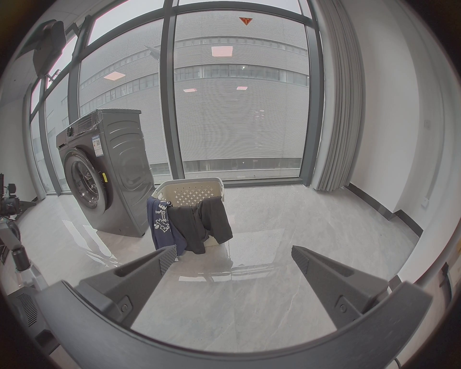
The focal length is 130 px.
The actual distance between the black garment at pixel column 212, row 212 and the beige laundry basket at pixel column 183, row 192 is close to 34.0 cm.
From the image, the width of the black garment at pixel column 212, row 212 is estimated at 12.1 cm.
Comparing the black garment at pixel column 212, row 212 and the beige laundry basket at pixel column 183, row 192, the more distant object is the beige laundry basket.
